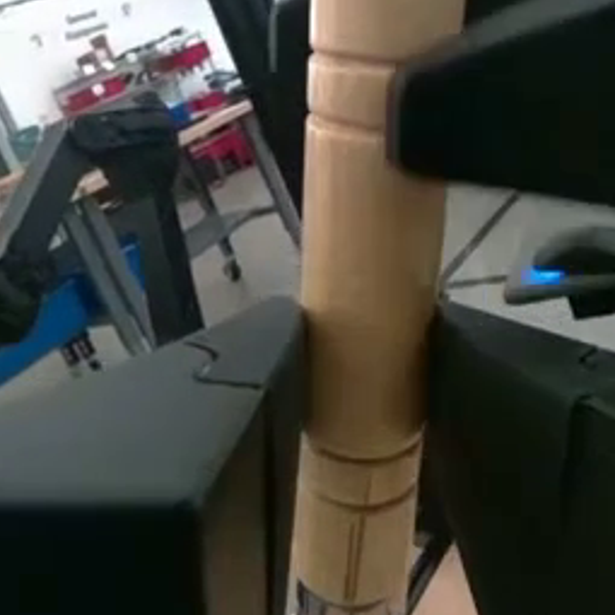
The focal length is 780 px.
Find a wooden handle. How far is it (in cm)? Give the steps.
Location: (360, 365)
Endpoints: (302, 241), (441, 254)
Span in pixels = √((441 − 302)² + (254 − 241)²) = 140 px
Physical span ≈ 1.7 cm
Depth = focal length × physical span / span in pixels = 780 × 1.7 / 140 = 9.5 cm
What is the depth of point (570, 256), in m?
0.82
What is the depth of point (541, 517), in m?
0.07
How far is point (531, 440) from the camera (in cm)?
6.9
